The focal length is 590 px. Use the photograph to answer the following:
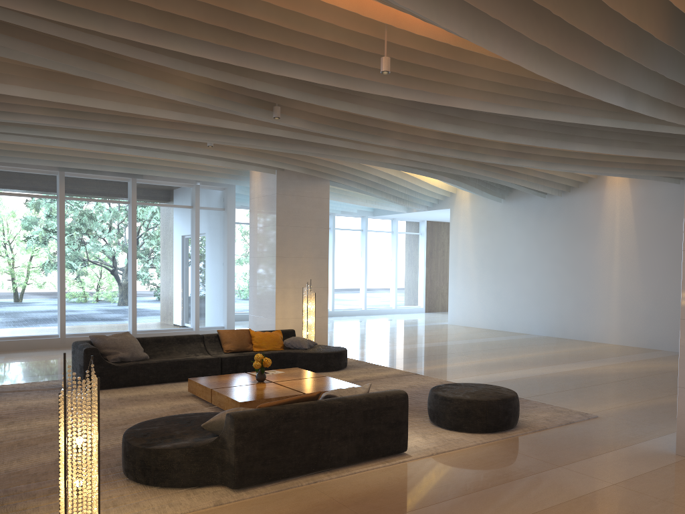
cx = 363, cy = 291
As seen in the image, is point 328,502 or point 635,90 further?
point 635,90

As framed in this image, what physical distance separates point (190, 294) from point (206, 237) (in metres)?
1.37

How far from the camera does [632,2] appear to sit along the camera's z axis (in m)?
4.91

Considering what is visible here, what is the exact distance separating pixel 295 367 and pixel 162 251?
18.0ft

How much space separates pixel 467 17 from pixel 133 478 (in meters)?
4.42

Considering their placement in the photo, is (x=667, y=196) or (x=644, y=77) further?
(x=667, y=196)

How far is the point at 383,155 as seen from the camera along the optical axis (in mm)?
10139

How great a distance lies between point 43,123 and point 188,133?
1852 mm

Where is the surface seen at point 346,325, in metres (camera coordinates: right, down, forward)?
(-0.49, 0.99, 17.20)

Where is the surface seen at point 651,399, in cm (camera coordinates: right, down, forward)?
(378, 143, 779)

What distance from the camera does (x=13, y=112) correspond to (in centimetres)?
758

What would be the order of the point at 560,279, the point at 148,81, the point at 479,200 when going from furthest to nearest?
1. the point at 479,200
2. the point at 560,279
3. the point at 148,81

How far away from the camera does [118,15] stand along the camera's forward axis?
4.58 meters

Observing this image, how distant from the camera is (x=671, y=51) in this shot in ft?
20.0

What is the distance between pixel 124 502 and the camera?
415 cm

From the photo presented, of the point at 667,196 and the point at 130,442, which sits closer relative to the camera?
the point at 130,442

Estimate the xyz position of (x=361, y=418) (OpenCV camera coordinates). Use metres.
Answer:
(-0.01, 1.07, 4.98)

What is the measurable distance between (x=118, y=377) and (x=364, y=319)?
1182 cm

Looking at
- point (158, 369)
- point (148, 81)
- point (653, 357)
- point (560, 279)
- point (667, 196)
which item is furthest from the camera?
point (560, 279)

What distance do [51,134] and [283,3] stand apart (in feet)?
17.2

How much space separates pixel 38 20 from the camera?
464cm

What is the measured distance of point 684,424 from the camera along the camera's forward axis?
5.40 meters

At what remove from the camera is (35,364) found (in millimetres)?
9871
